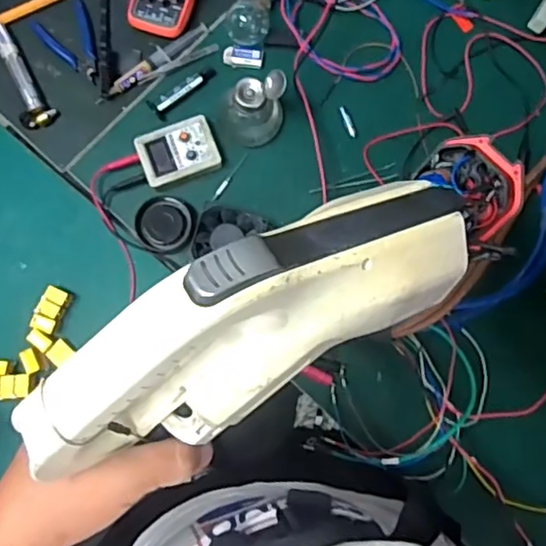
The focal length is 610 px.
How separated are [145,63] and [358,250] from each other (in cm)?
59.2

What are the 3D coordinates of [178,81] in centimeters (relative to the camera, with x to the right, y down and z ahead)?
(-12.6, -25.6, 78.5)

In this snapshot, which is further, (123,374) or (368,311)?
(368,311)

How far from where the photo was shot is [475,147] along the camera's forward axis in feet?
1.354

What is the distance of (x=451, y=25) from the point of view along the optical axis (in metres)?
0.814

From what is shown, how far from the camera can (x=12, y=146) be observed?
2.515 ft

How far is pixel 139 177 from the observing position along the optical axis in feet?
2.484

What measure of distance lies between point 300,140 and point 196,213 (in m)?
0.165

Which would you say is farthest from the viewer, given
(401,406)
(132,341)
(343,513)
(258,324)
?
(401,406)

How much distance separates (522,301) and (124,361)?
62.0 centimetres

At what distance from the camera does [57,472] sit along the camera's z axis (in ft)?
0.958

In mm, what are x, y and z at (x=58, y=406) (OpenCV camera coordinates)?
(-94, 56, 273)

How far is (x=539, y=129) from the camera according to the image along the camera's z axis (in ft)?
2.622

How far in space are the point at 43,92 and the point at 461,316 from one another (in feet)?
1.999

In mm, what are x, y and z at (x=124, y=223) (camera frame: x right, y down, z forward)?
(-185, -64, 754)

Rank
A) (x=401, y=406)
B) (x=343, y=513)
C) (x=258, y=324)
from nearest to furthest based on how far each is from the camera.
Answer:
(x=258, y=324) < (x=343, y=513) < (x=401, y=406)

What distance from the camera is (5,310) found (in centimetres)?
75.4

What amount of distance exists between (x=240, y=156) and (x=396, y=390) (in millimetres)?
347

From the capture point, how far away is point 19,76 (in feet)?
2.520

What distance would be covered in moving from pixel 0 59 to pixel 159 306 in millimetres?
666

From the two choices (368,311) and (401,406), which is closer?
(368,311)

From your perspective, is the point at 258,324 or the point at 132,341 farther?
the point at 258,324

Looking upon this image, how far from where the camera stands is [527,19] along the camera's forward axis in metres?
0.822
